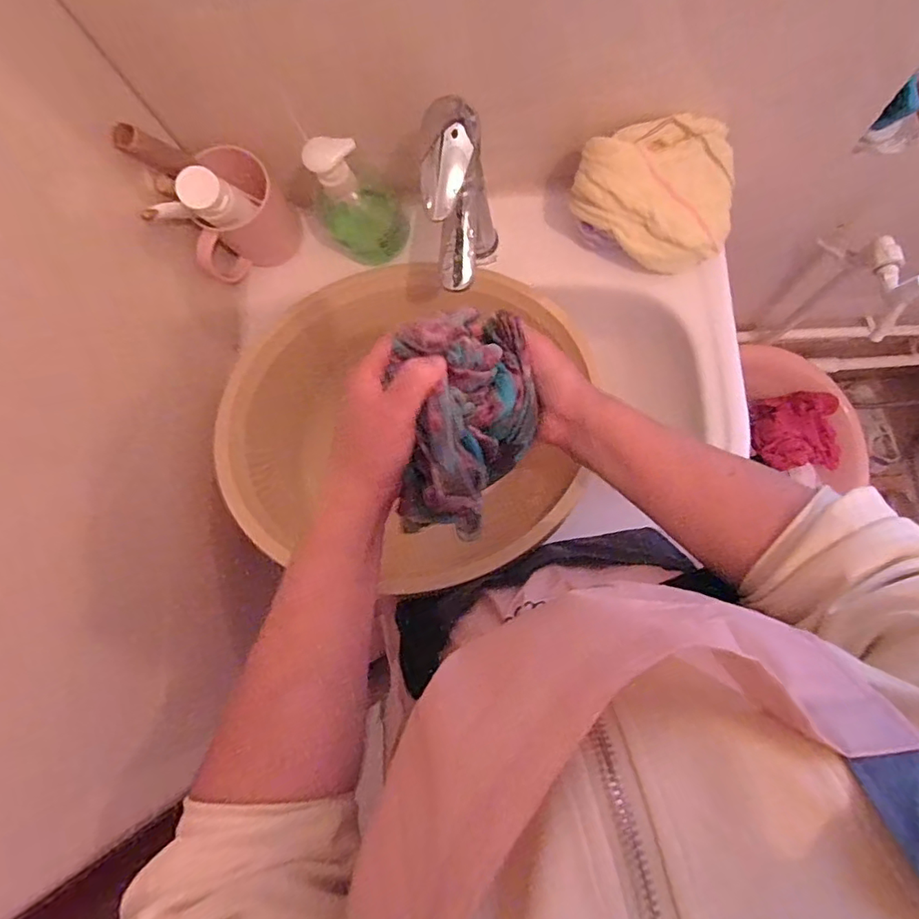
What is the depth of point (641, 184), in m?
0.517
